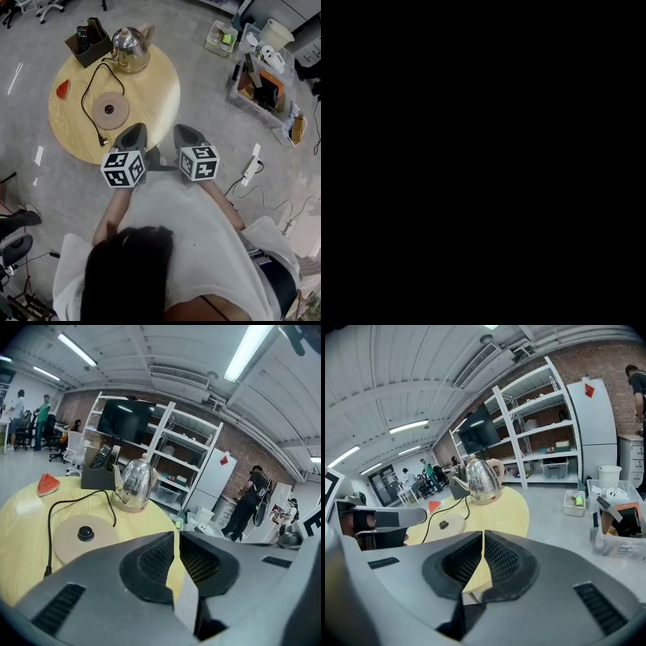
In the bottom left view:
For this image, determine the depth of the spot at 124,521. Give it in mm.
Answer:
Around 309 millimeters
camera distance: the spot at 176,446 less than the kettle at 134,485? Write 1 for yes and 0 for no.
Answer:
0
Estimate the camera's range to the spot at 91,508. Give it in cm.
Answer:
Around 29.2 centimeters
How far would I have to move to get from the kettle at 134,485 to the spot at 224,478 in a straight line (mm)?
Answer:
Around 1751 millimeters
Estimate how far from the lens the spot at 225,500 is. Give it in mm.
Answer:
Around 1728 millimeters
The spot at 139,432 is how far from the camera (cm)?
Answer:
Around 139.5 centimeters
